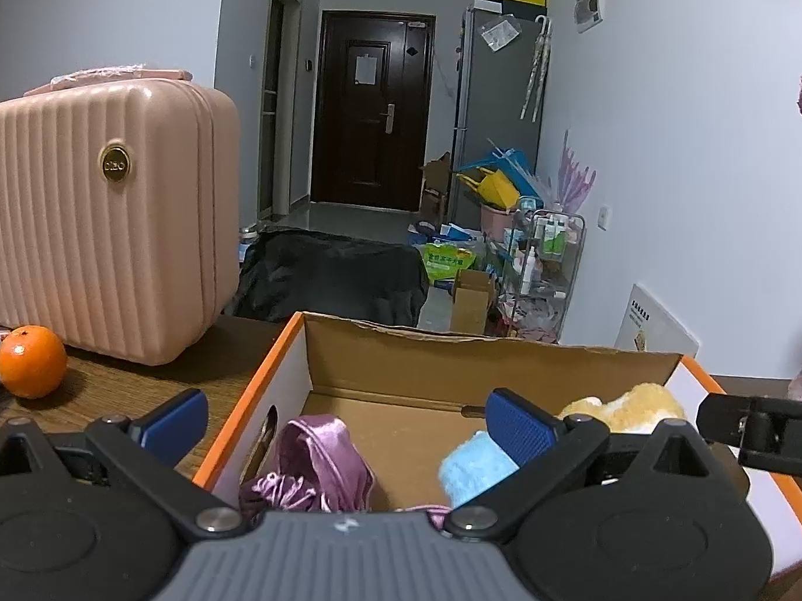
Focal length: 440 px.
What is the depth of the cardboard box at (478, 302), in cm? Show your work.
Physical size ≈ 18.0 cm
Edge pixels: (453, 301), (492, 303)
Size in pixels = √((492 − 453)² + (303 − 301)²) = 39 px
Depth = focal length × physical size / size in pixels = 440 × 18.0 / 39 = 203.1 cm
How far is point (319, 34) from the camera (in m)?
4.090
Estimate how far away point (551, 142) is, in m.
2.287
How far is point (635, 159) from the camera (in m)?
1.242
